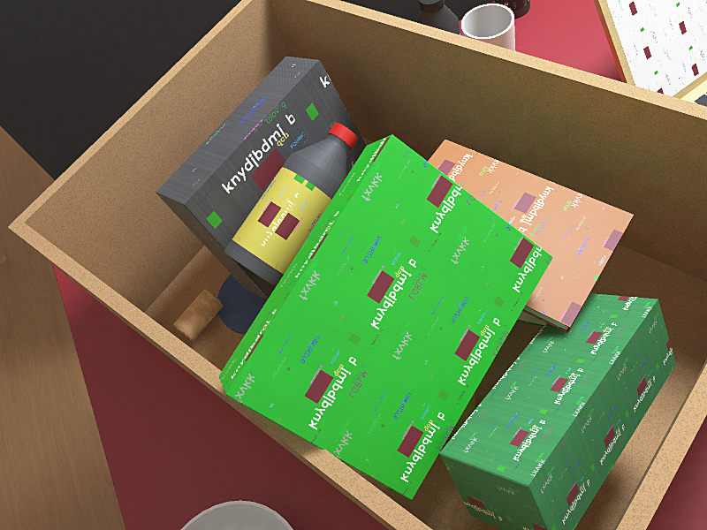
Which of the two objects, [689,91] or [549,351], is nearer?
[549,351]

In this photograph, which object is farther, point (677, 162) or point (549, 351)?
point (677, 162)

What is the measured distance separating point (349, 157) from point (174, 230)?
23.5 centimetres

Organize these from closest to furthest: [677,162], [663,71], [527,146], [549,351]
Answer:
[549,351] < [677,162] < [527,146] < [663,71]

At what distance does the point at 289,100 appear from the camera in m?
0.680

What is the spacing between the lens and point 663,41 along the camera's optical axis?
2.421 feet

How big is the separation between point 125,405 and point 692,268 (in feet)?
2.118

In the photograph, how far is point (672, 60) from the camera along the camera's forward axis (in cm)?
75.0

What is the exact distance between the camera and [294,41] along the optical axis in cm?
78.8

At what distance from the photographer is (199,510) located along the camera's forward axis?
661 millimetres

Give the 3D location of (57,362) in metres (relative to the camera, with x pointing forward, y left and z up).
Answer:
(1.786, 0.834, -0.275)

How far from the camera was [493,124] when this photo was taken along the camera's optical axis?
0.670 m

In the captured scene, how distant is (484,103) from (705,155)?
0.706 ft

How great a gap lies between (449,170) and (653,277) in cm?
26.2

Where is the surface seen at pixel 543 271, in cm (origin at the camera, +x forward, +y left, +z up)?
(47.8, -14.3, -0.5)

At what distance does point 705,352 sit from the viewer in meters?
0.618

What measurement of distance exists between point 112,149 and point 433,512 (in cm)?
49.1

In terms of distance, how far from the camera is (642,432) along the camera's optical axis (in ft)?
1.950

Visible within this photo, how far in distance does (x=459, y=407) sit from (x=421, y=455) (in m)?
0.043

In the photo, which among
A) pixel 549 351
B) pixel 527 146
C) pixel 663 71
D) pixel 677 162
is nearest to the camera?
pixel 549 351

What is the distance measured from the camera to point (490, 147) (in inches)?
27.77

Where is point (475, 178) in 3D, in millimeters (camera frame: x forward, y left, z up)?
(581, -111, 79)
